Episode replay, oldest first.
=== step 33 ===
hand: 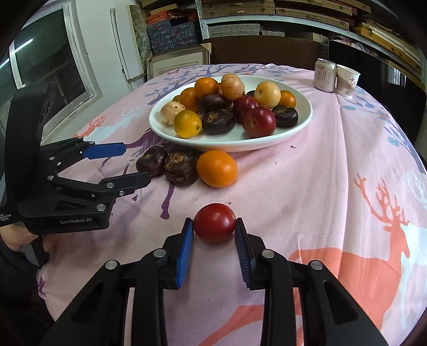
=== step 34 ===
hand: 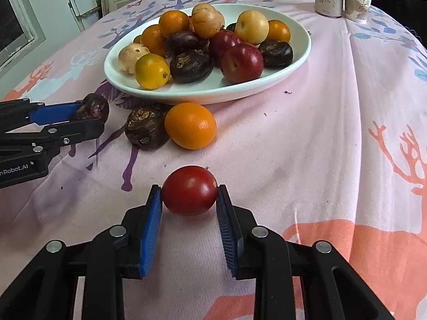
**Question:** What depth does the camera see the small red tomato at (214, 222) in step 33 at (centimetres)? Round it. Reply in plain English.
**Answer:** The distance from the camera to the small red tomato at (214, 222) in step 33 is 11 cm.

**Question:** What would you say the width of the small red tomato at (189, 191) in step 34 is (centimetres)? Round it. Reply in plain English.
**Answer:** The small red tomato at (189, 191) in step 34 measures 3 cm across.

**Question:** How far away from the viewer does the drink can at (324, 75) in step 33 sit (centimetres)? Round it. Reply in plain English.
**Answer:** The camera depth at the drink can at (324, 75) in step 33 is 29 cm.

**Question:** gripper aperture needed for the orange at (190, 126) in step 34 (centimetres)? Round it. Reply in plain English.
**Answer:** The physical width of the orange at (190, 126) in step 34 comes out to 4 cm.

